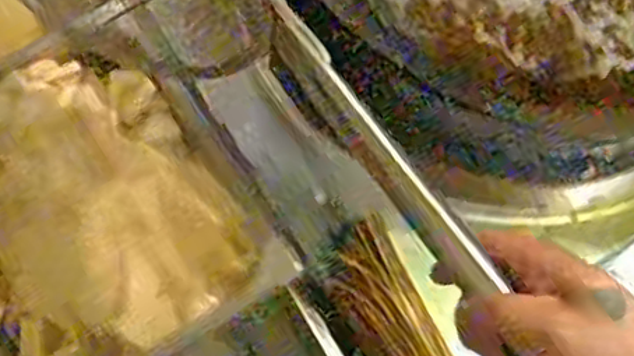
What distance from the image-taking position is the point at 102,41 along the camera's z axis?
802 millimetres

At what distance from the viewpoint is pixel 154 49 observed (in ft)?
2.62

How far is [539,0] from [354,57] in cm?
17.8

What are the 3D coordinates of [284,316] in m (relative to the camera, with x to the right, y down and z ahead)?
(-0.031, 0.122, 0.757)

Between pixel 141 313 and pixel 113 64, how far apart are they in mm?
245

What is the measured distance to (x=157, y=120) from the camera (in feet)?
2.65

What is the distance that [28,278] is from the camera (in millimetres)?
727

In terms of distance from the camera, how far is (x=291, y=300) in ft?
2.48

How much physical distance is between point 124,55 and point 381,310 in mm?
338

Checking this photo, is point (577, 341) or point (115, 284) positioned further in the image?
point (115, 284)

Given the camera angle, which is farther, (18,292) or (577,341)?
(18,292)

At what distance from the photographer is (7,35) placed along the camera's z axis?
929mm

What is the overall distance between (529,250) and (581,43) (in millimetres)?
383

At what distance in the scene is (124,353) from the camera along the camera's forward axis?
2.410 feet

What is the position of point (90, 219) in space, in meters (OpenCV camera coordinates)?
(-0.200, 0.037, 0.730)

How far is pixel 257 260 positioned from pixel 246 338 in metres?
0.07

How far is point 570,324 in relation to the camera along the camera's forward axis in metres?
0.45

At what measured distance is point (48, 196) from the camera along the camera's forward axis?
28.54 inches

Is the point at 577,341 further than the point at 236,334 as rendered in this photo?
No

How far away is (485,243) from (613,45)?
377mm

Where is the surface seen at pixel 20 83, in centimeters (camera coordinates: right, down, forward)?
(-27.8, -8.9, 76.8)
